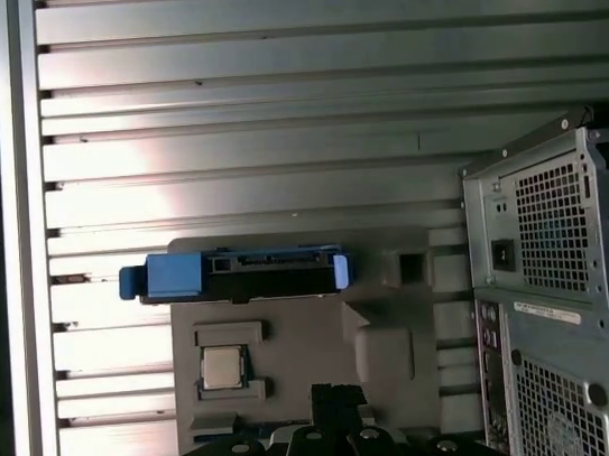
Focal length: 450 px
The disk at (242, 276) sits 22.2 centimeters from the camera.
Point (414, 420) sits 36.5 centimeters from the camera.
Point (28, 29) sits 38.2 centimeters from the camera.
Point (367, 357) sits 23.1 centimeters from the camera.
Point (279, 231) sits 37.9 centimeters from the camera.
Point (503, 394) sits 32.5 centimeters from the camera.
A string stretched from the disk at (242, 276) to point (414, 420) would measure 23.3 centimeters.
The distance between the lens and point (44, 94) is 38.4 centimeters.
